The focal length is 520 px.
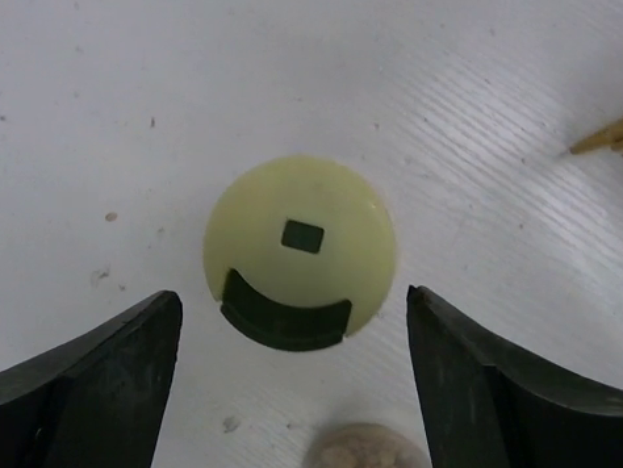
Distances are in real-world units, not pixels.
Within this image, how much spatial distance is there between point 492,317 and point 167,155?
0.161 meters

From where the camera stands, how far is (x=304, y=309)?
0.124m

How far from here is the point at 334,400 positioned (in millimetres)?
230

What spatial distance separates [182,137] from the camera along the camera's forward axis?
9.23 inches

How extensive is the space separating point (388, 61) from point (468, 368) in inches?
6.68

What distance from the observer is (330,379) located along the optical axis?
0.230m

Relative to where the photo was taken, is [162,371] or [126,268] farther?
[126,268]

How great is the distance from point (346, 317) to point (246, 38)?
6.18 inches

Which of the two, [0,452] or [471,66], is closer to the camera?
[0,452]

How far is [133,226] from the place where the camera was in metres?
0.236

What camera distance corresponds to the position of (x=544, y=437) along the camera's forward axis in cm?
6.1

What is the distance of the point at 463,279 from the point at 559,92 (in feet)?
0.298

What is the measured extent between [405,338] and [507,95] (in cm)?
11.5

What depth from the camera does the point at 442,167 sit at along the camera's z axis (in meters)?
0.227

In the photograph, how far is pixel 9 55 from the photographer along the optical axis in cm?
24.0

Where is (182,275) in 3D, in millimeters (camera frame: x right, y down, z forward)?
(-58, 19, 235)

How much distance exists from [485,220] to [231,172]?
0.113 metres

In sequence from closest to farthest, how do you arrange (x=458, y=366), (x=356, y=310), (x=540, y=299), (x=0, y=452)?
(x=0, y=452), (x=458, y=366), (x=356, y=310), (x=540, y=299)

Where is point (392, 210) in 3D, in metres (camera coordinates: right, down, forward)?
(0.035, -0.010, 0.228)

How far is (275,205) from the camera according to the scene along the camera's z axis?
0.124 meters

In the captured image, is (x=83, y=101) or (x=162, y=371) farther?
(x=83, y=101)

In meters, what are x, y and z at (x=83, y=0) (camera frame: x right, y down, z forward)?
(-0.105, -0.108, 0.237)

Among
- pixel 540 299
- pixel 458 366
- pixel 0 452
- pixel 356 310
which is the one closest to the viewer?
pixel 0 452
